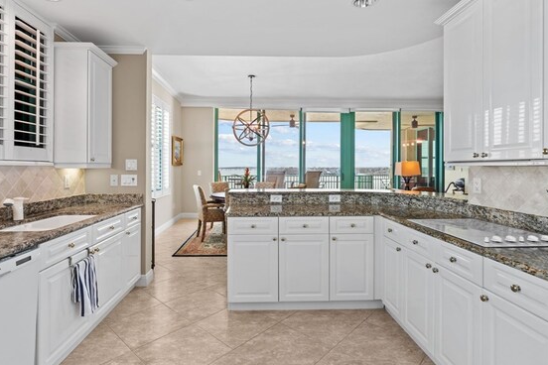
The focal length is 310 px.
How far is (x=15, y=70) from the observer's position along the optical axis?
7.00 ft

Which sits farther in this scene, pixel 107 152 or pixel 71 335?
pixel 107 152

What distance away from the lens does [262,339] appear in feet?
7.68

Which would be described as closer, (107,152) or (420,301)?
(420,301)

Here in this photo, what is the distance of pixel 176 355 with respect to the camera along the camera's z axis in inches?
83.1

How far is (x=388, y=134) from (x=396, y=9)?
239 inches

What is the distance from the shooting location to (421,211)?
9.27ft

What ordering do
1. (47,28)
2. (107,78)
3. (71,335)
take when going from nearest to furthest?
(71,335)
(47,28)
(107,78)

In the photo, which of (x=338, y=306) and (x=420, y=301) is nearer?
(x=420, y=301)

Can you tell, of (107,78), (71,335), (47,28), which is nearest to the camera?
(71,335)

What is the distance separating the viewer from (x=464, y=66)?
7.25 feet

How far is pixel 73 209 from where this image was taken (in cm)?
279

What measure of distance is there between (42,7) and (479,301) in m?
3.62

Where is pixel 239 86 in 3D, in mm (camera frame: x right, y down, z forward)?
(-734, -2023, 6469)

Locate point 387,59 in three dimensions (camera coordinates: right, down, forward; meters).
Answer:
(1.80, -1.97, 5.01)

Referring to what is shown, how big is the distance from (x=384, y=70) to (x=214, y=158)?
427 cm

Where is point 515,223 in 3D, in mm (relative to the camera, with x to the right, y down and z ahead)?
(1563, 267, 2100)

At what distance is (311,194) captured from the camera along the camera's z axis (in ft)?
10.9

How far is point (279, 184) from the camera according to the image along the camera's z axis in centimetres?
776

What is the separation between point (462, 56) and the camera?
2.23 m

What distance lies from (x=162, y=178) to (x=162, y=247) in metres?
1.70

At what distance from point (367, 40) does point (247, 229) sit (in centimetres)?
226

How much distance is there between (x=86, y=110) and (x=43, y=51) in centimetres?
58
